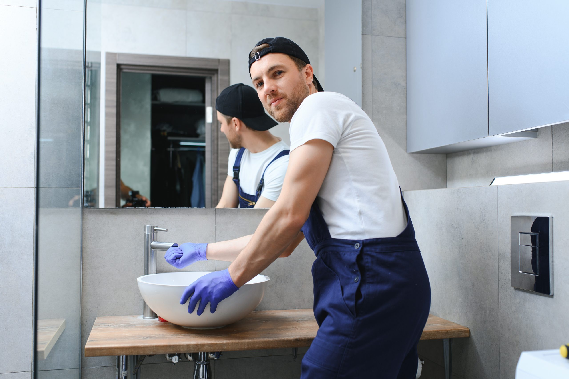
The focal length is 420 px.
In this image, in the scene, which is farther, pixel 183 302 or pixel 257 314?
pixel 257 314

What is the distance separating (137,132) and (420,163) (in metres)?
1.17

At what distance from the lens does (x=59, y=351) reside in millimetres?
1069

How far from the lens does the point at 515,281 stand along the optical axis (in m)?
1.19

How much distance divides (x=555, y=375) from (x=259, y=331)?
0.87 meters

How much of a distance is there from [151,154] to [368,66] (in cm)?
97

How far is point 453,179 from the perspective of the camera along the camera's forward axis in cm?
179

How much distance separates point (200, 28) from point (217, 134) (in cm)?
42

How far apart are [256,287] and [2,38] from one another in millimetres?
1258

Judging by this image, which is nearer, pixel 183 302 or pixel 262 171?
pixel 183 302

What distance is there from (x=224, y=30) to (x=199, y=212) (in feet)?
2.35

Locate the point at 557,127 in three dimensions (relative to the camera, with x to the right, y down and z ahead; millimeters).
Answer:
(838, -191, 1289)

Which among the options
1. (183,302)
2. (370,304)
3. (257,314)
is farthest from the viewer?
(257,314)

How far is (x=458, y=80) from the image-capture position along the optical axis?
150cm

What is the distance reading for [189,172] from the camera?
159 cm

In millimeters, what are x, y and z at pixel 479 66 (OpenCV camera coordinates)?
(645, -406, 1388)

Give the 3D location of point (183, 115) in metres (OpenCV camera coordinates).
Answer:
(-0.38, -0.28, 1.60)

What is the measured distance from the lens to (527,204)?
1170mm

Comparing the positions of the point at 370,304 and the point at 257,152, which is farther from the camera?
the point at 257,152

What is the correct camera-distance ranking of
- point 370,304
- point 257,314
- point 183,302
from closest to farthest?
1. point 370,304
2. point 183,302
3. point 257,314

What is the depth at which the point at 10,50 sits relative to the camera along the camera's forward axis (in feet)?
4.90

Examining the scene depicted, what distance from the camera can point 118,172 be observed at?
1.55m

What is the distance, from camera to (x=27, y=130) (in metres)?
1.50
